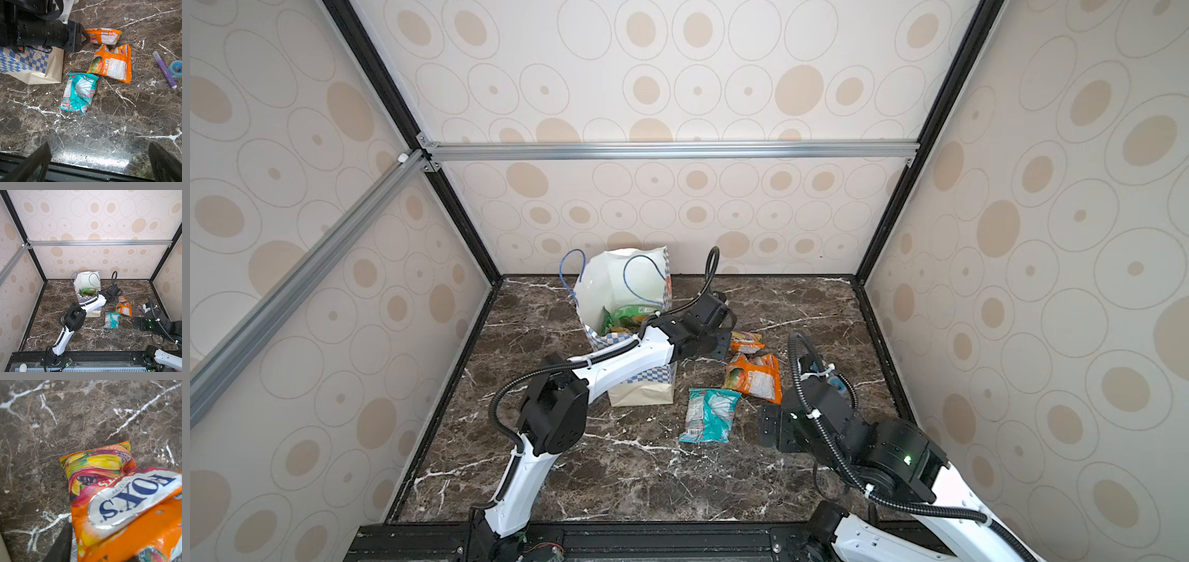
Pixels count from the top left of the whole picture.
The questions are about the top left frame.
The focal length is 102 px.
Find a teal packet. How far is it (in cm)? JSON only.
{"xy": [79, 92], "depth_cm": 33.4}
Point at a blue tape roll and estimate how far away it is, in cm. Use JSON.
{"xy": [177, 68], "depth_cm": 33.0}
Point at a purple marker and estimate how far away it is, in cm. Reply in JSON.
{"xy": [164, 71], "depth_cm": 33.3}
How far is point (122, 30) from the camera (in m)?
0.415
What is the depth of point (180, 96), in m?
0.315
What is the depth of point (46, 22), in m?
0.206
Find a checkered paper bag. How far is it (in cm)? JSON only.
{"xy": [18, 63], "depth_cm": 27.2}
